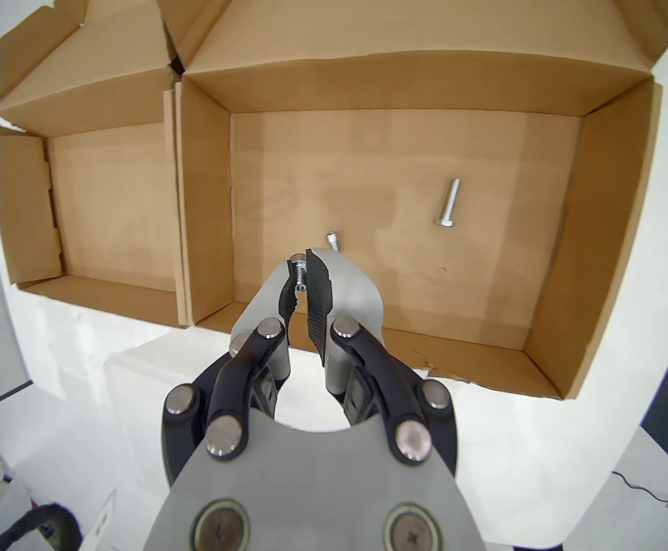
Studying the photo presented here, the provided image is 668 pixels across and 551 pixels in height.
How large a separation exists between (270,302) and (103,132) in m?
0.36

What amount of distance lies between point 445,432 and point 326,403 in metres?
0.27

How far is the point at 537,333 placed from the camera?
0.20m

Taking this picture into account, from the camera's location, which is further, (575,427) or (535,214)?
(575,427)

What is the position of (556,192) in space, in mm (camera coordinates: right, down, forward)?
(192, -57, 190)

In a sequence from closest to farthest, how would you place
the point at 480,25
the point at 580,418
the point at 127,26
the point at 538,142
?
the point at 480,25 < the point at 538,142 < the point at 580,418 < the point at 127,26

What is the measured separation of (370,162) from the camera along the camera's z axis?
8.87 inches

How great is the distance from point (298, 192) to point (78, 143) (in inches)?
12.41

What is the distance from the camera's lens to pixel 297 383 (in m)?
0.30

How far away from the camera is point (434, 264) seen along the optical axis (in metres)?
0.23

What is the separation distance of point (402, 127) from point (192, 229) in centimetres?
20.6

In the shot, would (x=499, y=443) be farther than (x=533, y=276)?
Yes

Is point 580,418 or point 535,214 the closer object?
point 535,214

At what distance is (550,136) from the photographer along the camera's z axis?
0.18 metres

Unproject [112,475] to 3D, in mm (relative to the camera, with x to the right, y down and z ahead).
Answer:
(-461, 473, 515)

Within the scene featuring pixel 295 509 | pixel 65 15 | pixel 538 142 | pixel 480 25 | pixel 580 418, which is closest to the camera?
pixel 295 509

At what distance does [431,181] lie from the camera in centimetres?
21.5

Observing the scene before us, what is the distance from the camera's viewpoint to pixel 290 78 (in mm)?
185

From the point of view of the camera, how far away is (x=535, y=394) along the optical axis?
16.7cm

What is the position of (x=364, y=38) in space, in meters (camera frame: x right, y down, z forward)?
(0.028, -0.144, 0.153)

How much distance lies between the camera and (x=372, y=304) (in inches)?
3.94

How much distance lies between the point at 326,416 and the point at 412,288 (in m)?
0.20

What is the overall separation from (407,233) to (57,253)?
49.1 cm
